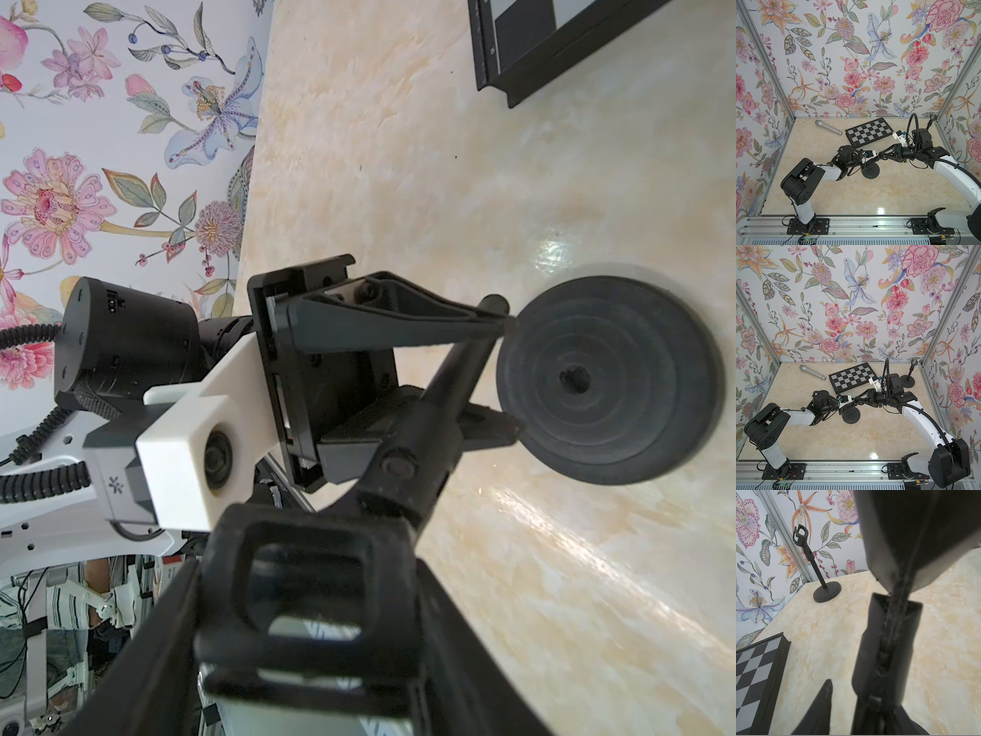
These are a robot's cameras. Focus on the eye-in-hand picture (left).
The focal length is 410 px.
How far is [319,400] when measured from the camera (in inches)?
7.01

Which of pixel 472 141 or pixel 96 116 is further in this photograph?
pixel 96 116

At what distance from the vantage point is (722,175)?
234 millimetres

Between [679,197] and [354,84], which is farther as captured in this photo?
[354,84]

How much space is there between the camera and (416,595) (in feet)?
0.28

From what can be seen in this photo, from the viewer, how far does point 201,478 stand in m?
0.11

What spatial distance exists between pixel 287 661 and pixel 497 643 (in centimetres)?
30.9

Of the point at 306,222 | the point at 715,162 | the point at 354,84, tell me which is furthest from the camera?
the point at 306,222

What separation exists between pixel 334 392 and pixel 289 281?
0.05m

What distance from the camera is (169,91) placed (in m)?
0.59

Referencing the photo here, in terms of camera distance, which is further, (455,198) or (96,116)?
(96,116)

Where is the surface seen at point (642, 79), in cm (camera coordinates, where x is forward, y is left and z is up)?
(25.5, -15.2, 15.3)

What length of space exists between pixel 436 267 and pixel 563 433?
0.527ft

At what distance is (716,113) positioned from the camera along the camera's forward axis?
234 mm

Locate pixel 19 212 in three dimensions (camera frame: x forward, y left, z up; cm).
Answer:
(51.9, 50.7, 21.1)

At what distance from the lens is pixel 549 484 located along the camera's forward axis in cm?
30.1

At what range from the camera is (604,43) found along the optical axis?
0.867ft

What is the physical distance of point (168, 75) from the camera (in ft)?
1.91

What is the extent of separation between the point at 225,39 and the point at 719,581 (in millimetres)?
804

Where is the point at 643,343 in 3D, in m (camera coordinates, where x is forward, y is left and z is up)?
(0.245, -0.143, 0.013)

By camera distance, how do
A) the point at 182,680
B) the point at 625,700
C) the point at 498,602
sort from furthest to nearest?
the point at 498,602
the point at 625,700
the point at 182,680

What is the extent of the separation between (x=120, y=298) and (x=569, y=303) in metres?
0.25

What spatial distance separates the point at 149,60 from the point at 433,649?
759mm
